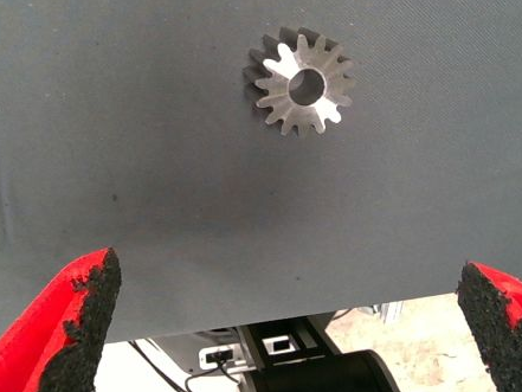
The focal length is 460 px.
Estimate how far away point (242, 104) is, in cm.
20.5
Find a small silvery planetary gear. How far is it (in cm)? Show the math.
Position in the image: (304, 81)
Edge pixels: (256, 85), (348, 77)
Span in the image = √((348 - 256)² + (85 - 77)²) = 92 px
Physical span ≈ 3.8 cm
Depth = focal length × physical span / span in the image = 460 × 3.8 / 92 = 19.0 cm
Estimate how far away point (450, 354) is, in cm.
167.1
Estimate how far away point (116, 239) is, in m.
0.216
